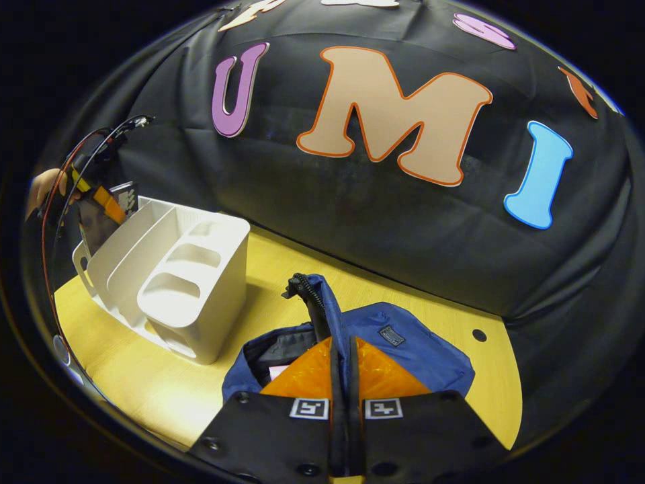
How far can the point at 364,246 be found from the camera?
54.1cm

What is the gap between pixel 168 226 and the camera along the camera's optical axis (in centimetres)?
36.8

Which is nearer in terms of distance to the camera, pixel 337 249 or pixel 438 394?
pixel 438 394

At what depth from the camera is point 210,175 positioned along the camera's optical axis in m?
0.526

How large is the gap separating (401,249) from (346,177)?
23.8cm

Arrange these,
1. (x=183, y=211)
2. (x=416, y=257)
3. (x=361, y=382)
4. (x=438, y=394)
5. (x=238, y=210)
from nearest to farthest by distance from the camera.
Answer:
(x=438, y=394) < (x=361, y=382) < (x=183, y=211) < (x=416, y=257) < (x=238, y=210)

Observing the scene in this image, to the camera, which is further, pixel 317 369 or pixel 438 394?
pixel 317 369

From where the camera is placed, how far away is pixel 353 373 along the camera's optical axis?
88 millimetres

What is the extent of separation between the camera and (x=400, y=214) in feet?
1.463

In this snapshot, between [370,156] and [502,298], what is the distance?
0.602m

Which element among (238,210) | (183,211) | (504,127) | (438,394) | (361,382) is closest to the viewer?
(438,394)

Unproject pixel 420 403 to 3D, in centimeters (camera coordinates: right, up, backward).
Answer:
(3.5, -7.0, -5.2)

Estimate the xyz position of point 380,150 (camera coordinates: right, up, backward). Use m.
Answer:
(0.108, 0.202, -0.370)

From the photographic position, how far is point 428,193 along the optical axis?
15.37 inches

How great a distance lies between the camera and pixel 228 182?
525 mm

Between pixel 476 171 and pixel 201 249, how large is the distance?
52.1 cm

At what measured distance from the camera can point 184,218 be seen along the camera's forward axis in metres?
0.390

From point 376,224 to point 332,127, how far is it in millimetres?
267

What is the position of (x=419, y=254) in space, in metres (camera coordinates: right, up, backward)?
(0.240, -0.034, -0.490)

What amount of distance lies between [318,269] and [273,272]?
4.95 inches

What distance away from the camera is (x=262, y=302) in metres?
0.444

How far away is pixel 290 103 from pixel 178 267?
15.97 inches

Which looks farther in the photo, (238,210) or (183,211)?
(238,210)
